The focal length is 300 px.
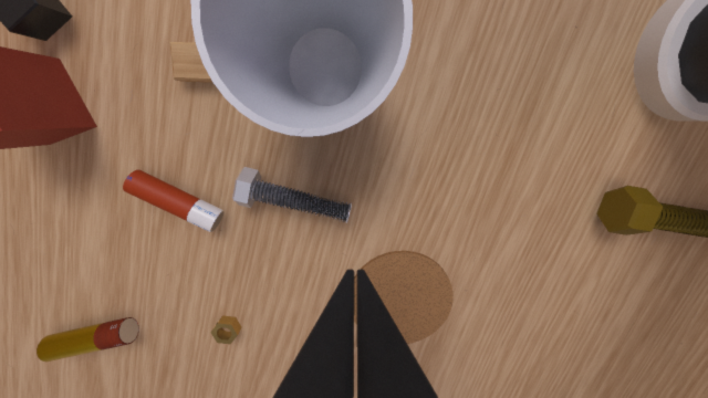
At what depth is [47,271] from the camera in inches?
9.60

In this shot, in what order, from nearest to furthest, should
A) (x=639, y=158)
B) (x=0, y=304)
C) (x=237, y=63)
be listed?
(x=237, y=63) < (x=639, y=158) < (x=0, y=304)

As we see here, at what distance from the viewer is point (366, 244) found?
0.790 ft

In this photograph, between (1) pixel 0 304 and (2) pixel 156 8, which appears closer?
(2) pixel 156 8

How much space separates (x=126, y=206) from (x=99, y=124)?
0.061m

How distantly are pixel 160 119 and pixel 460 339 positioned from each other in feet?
0.973

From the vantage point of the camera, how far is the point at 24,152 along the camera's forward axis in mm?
219

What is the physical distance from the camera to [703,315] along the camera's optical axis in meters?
0.262

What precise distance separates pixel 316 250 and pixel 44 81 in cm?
20.5

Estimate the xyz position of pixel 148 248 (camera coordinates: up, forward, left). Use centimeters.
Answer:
(-3.9, 24.0, 16.3)

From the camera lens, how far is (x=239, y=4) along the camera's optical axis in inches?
5.01

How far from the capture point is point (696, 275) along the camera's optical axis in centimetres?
25.1

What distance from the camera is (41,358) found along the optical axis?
0.241 m

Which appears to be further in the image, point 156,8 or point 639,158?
point 639,158

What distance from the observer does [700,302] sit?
0.847 ft

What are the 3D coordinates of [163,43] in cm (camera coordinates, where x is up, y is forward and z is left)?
(10.4, 20.2, 12.7)

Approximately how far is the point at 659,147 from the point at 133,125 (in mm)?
383
